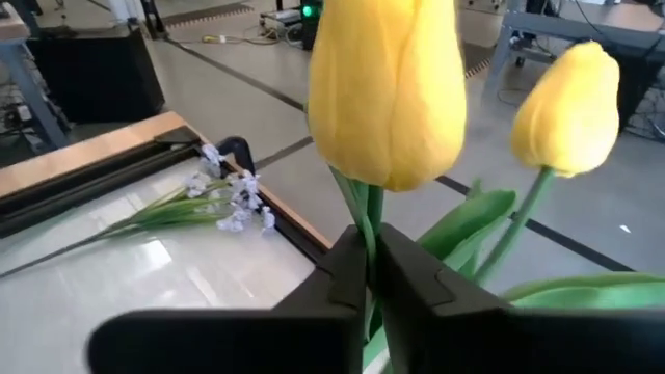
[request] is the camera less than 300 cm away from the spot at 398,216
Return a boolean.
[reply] true
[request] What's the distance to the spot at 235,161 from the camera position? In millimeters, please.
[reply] 552 mm
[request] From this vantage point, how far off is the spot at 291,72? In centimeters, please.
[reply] 285.5 cm
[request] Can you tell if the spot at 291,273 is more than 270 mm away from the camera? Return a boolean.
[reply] true
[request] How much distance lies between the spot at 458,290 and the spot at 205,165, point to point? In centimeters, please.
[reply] 52.6 cm
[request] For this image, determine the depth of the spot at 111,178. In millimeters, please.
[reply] 525 mm
